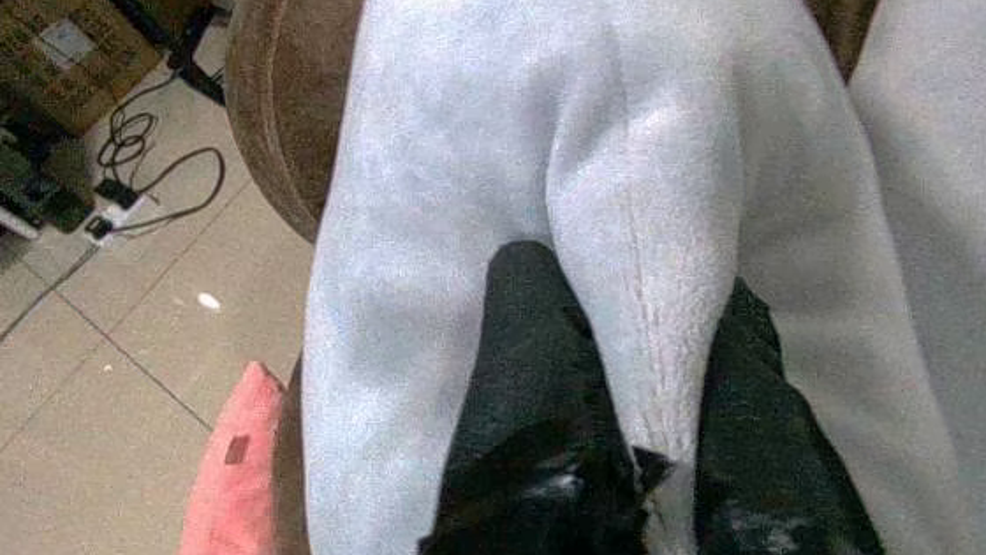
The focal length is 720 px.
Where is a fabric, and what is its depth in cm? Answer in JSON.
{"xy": [596, 76], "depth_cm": 8.0}
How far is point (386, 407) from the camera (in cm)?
11.2
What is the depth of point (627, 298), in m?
0.066
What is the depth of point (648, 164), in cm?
7.2
